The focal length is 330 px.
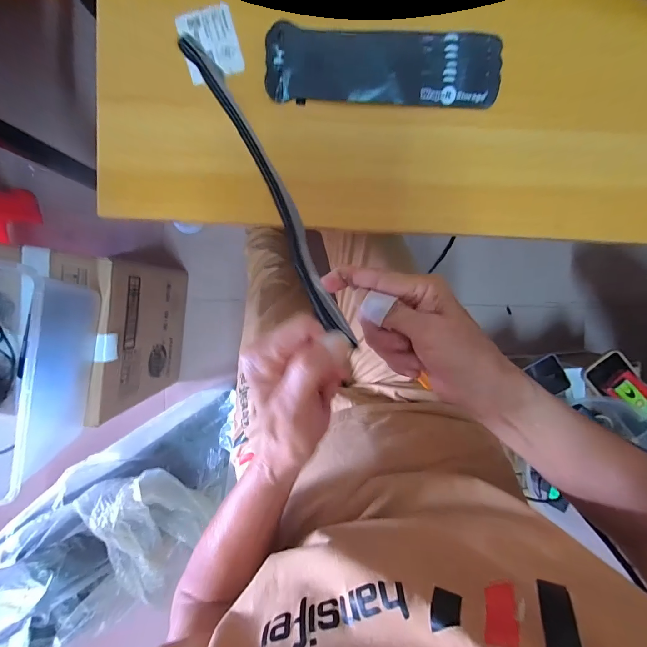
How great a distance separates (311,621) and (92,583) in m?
0.671

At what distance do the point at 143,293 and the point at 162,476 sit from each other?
0.373m

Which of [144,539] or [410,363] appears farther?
[144,539]

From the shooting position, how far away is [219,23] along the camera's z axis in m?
0.295

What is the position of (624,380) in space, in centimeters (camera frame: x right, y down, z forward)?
(52.8, 10.0, 58.5)

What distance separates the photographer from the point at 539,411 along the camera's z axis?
220 mm

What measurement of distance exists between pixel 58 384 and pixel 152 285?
0.793ft

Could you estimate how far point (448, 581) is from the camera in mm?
199

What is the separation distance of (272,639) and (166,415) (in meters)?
0.700

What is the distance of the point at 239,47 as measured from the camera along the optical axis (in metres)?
0.297

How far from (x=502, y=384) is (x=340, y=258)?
0.305 metres

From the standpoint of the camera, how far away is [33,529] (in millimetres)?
593

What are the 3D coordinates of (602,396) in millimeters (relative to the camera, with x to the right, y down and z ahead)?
(511, 134, 612)

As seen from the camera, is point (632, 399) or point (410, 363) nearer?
point (410, 363)

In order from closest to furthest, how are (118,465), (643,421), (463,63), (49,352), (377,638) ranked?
(377,638) → (463,63) → (49,352) → (643,421) → (118,465)

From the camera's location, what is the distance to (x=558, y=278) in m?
0.754

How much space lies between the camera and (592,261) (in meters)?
0.832

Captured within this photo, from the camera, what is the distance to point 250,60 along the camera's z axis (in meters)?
0.296

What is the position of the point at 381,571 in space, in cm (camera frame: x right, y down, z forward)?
(3.5, 15.0, 20.1)

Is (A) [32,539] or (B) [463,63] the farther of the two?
(A) [32,539]

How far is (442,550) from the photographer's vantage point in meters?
0.219

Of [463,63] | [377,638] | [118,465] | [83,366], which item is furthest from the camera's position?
[118,465]

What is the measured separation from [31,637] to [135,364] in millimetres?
510
